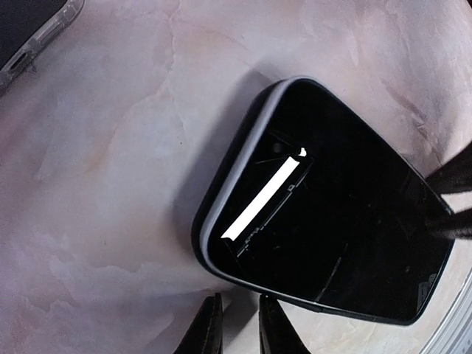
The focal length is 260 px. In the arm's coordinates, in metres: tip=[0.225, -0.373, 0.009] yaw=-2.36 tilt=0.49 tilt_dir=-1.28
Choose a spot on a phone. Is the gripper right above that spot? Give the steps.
Phone: pixel (346, 221)
Spot straight below the gripper: (237, 302)
Error right in the image ≈ 0.047 m
Error up in the image ≈ 0.031 m
Image right, in the arm's axes = (cos(yaw), sin(yaw)) = (cos(-2.36), sin(-2.36)) = (-0.710, -0.704)
Image up, in the arm's axes = (-sin(yaw), cos(yaw)) = (0.704, -0.710)
Move = error right × image right + error up × image up = 0.047 × (-0.710, -0.704) + 0.031 × (0.704, -0.710) = (-0.012, -0.055) m
New position = tip + move = (0.225, -0.373) + (-0.012, -0.055) = (0.213, -0.428) m
Length of the move = √((-0.012)² + (-0.055)²) = 0.056 m
Lined up (within 0.02 m)? 0.056 ≥ 0.02, so no
